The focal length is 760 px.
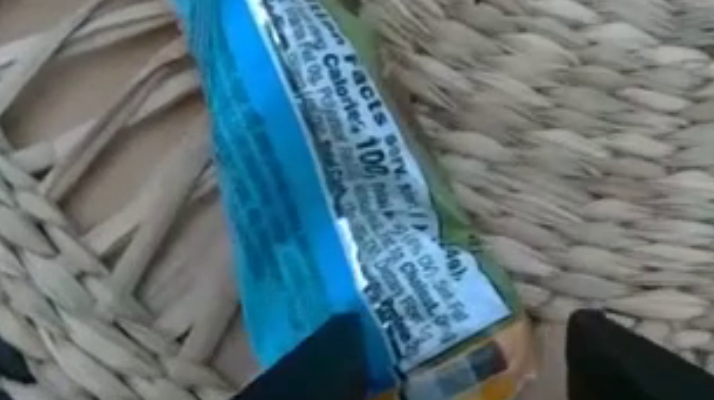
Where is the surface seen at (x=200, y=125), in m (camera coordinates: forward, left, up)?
(0.122, 0.025, 0.012)

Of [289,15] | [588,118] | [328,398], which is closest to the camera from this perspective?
[328,398]

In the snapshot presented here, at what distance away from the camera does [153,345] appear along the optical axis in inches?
4.58

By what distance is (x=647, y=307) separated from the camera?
0.119 meters

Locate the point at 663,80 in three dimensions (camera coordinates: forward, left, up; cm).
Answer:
(12.4, -5.1, 2.0)

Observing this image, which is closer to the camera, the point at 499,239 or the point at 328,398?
the point at 328,398

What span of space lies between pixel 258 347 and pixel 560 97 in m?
0.062

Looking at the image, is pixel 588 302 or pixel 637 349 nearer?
pixel 637 349

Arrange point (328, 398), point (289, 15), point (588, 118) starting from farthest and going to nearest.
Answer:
point (588, 118), point (289, 15), point (328, 398)

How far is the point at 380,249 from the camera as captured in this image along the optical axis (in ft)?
0.338

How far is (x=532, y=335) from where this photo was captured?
0.118 meters

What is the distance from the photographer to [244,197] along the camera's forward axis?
10.7cm

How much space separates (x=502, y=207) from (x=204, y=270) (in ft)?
0.156

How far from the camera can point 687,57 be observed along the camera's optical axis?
0.125 meters

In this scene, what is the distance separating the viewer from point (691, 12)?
125 millimetres

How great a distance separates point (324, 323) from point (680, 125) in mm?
69

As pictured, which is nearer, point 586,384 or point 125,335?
point 586,384

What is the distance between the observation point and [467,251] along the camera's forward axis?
0.106 meters

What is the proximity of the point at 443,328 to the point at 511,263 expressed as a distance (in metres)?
0.022

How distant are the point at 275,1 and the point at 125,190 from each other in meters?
0.040

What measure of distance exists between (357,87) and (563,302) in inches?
1.89

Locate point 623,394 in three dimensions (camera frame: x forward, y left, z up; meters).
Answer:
(0.083, -0.030, -0.022)

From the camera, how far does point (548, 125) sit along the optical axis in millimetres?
122
